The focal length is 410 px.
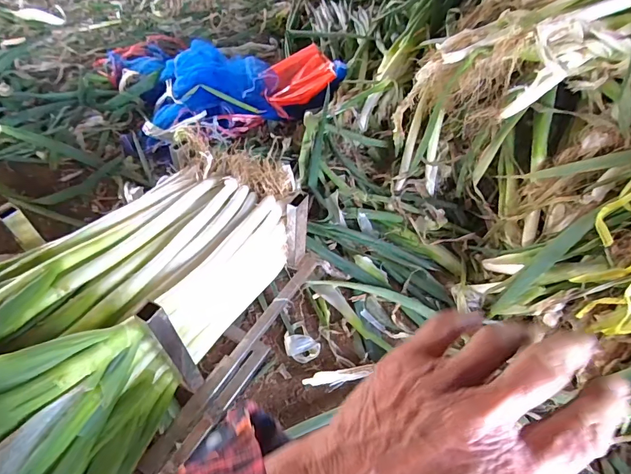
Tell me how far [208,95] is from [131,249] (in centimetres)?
75.1

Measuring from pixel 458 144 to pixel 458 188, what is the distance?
0.362ft

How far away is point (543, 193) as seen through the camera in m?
0.850

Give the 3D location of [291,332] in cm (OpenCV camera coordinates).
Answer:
(-5.3, 20.5, 89.2)

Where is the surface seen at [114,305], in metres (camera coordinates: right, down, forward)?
(-0.259, 0.088, 0.533)

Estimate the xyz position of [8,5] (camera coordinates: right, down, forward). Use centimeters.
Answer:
(-113.0, -85.2, 152.5)

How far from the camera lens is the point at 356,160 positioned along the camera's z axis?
45.60 inches

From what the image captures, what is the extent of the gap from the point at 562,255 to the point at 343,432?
2.436 feet

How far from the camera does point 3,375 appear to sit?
400mm

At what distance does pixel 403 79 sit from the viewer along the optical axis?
116.3 cm

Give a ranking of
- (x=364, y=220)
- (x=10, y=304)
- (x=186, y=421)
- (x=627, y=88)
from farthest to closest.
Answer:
(x=364, y=220) > (x=627, y=88) > (x=186, y=421) > (x=10, y=304)

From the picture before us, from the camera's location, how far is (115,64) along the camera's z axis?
1.381 meters

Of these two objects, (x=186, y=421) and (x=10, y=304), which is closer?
(x=10, y=304)

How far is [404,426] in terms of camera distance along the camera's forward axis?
191 millimetres

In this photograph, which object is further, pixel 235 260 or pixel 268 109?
pixel 268 109

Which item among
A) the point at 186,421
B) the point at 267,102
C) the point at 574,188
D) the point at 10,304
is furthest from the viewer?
the point at 267,102

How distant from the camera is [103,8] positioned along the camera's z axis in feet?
5.187

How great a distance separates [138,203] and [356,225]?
0.559 metres

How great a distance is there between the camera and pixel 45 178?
113.4cm

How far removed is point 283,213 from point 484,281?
0.528 m

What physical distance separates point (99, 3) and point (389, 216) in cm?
142.9

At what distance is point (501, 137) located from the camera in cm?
87.7

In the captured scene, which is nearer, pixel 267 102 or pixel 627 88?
pixel 627 88
